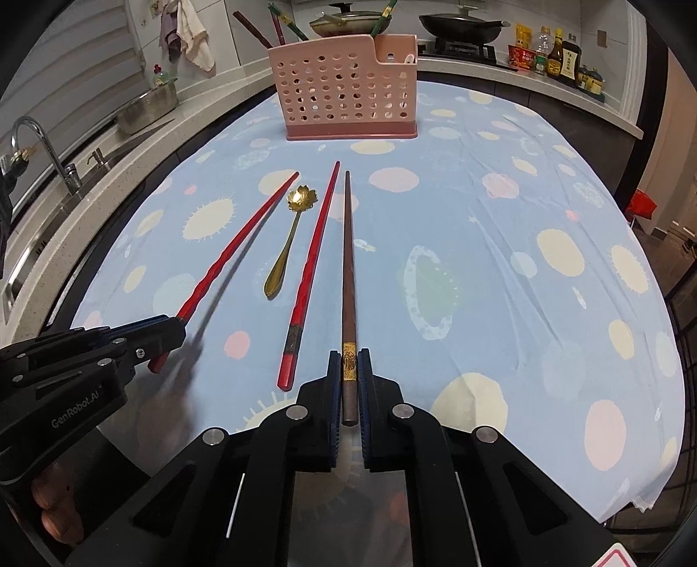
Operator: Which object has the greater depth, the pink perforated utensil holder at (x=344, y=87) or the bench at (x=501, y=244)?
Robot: the pink perforated utensil holder
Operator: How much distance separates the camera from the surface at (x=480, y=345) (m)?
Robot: 0.144 m
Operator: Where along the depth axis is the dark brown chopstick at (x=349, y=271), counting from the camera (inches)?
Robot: 7.1 in
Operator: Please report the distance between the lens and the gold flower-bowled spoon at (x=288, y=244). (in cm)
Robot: 20.9 cm
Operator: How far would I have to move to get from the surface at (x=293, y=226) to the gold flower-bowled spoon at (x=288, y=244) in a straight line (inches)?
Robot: 0.9 in
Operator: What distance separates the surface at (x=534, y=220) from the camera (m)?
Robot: 0.200 m
